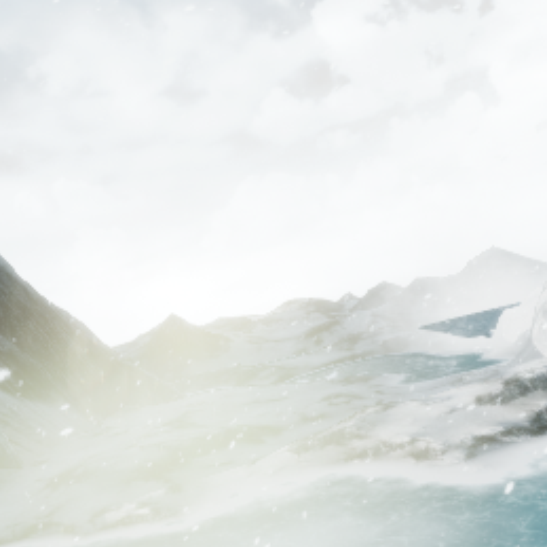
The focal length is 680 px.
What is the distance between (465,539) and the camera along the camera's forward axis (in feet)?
31.1

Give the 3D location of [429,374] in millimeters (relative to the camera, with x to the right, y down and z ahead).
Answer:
(5176, 3607, 23587)

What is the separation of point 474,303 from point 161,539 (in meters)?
36.6

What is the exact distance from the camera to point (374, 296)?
7937cm

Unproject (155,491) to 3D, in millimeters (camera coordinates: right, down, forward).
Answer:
(-2531, 4678, 13729)

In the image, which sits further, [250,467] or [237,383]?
[237,383]

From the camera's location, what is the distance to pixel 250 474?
556 inches

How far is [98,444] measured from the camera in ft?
63.9

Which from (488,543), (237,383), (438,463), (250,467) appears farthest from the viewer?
(237,383)

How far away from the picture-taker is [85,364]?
27657 mm

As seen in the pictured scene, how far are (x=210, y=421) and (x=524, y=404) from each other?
9.90 meters

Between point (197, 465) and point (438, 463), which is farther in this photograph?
point (197, 465)

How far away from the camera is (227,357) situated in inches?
1635

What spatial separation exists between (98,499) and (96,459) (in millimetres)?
3253

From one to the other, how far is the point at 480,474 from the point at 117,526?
6.56m

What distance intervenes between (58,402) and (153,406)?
4.45 m

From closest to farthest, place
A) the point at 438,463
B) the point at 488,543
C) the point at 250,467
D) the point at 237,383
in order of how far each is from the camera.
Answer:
the point at 488,543 → the point at 438,463 → the point at 250,467 → the point at 237,383

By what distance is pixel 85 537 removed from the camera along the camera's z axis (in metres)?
11.9

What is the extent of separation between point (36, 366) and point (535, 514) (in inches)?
779

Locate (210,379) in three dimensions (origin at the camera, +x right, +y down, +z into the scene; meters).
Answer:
(-3.32, 5.54, 33.93)

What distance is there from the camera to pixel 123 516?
12428mm

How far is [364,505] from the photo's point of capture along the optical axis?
37.4ft

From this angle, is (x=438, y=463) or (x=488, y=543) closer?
(x=488, y=543)
